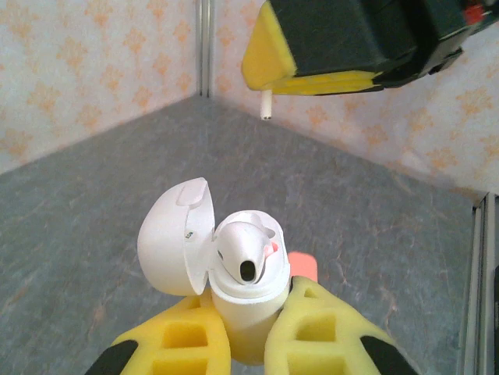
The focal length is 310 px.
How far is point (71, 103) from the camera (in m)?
0.589
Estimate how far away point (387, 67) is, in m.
0.125
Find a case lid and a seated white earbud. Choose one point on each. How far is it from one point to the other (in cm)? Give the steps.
Case lid: pixel (175, 234), depth ≈ 6.9 cm
Seated white earbud: pixel (242, 244), depth ≈ 7.0 cm
Gap in the image plane ≈ 1.5 cm
Depth gap = 7.0 - 6.9 = 0.1 cm
Distance = √(gap in the image plane² + depth gap²) = √(1.5² + 0.1²) = 1.5 cm
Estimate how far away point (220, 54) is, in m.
0.809
